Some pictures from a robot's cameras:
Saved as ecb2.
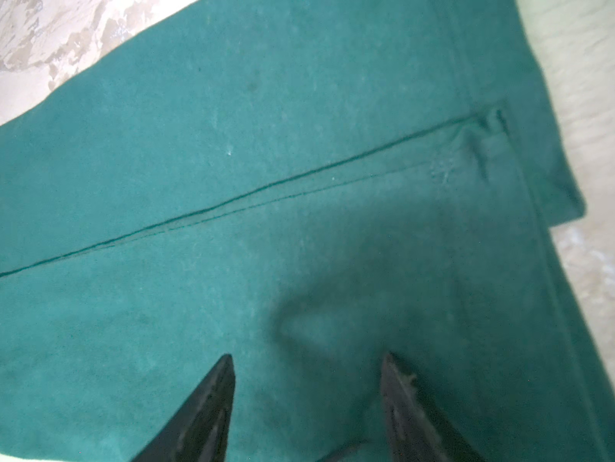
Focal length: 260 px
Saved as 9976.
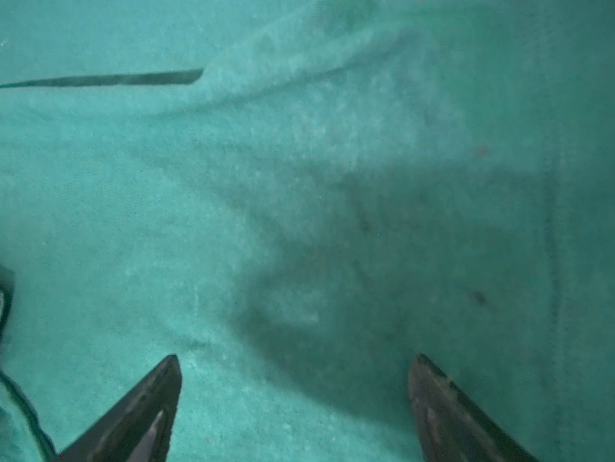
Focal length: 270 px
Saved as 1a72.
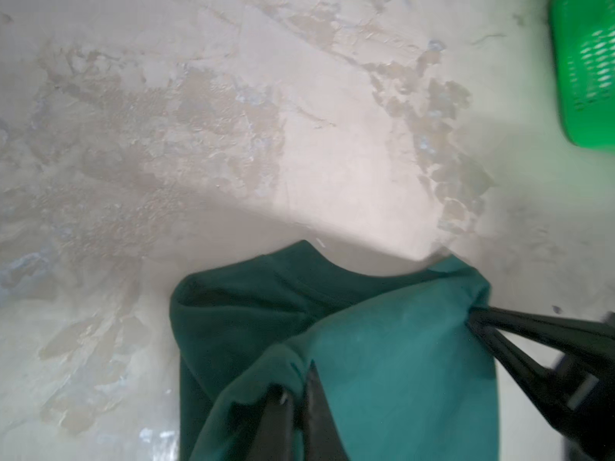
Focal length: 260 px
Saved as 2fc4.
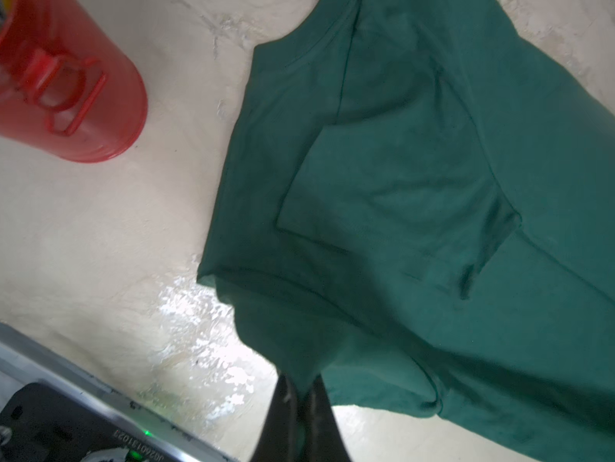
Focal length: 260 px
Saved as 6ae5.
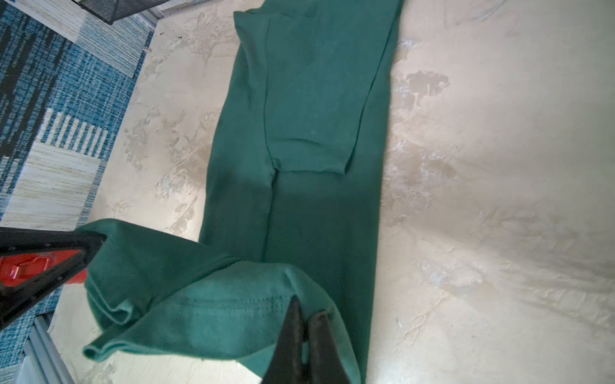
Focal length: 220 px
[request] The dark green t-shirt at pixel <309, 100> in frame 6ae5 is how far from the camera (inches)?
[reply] 10.3
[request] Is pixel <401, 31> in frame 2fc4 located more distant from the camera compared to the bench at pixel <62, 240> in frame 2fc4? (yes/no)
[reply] yes
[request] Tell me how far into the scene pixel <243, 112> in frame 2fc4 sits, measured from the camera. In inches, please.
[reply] 8.5
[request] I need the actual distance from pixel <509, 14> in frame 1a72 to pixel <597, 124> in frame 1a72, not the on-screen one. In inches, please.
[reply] 6.3
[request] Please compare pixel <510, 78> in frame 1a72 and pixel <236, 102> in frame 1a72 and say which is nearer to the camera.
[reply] pixel <236, 102> in frame 1a72
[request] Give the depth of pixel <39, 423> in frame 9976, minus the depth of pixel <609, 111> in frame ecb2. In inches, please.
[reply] 2.7
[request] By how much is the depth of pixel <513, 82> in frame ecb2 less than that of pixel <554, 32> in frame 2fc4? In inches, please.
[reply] 6.9
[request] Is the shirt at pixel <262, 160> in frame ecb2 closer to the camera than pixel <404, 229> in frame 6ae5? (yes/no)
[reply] yes
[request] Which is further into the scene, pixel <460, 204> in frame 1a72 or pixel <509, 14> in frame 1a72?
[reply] pixel <509, 14> in frame 1a72
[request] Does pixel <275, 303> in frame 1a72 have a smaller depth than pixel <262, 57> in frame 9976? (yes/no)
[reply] no
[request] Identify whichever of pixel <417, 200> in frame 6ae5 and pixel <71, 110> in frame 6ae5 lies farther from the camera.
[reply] pixel <71, 110> in frame 6ae5
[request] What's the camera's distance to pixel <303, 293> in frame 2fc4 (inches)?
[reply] 8.7
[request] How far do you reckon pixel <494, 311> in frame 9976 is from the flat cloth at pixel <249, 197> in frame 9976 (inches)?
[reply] 4.0
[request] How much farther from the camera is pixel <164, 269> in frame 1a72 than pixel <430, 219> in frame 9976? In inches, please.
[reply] 2.1
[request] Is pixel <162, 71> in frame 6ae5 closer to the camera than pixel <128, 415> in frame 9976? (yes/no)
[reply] no
